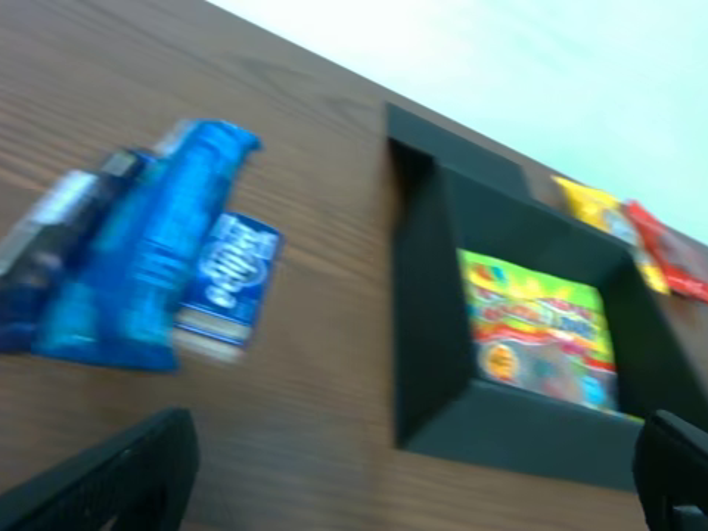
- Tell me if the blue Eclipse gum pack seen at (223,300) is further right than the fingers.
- no
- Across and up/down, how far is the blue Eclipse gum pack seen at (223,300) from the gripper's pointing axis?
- Aligning the claw with the blue Eclipse gum pack seen at (223,300) in the tool frame takes 9.8 centimetres left and 5.4 centimetres down.
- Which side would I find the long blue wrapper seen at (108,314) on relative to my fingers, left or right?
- To center on the long blue wrapper seen at (108,314), the arm must translate left.
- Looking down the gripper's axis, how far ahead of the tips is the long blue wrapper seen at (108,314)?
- Looking down the gripper's axis, the fingertips are behind the long blue wrapper seen at (108,314) by 10.4 centimetres.
